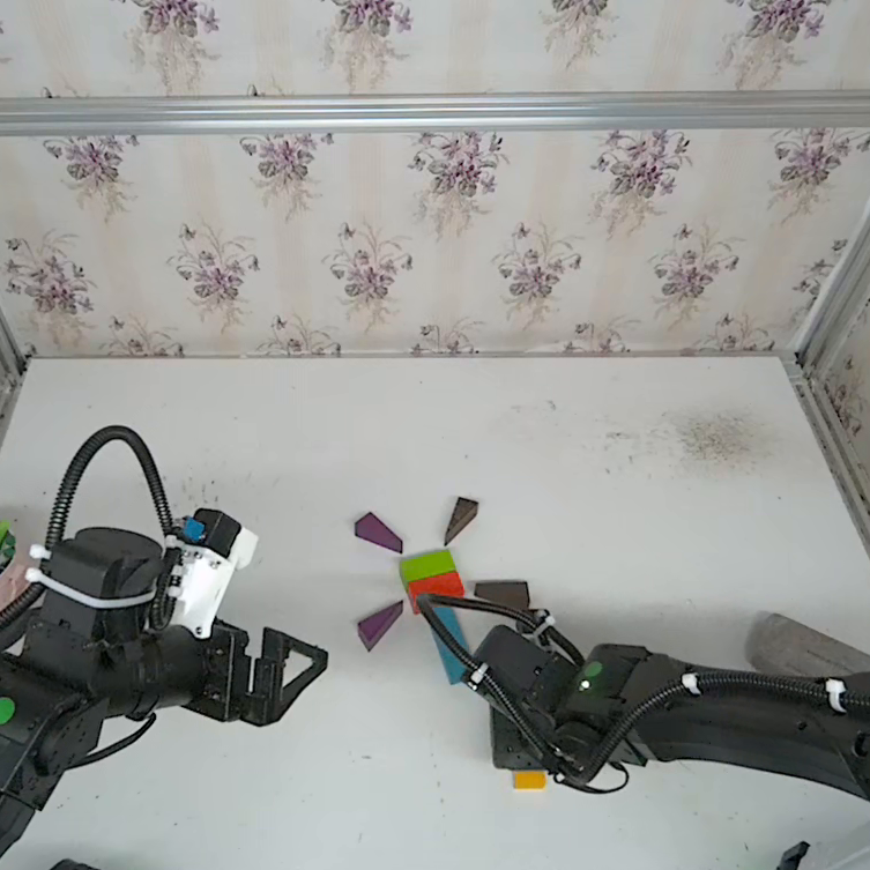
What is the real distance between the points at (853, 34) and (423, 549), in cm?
75.0
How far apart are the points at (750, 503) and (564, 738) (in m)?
0.57
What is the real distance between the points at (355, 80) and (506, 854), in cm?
83.8
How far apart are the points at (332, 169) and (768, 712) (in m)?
0.79
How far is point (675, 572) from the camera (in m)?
1.00
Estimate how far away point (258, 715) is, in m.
0.60
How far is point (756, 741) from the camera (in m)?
0.53
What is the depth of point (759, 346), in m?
1.27
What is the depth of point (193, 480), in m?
1.09
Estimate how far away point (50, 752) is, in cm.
47.1
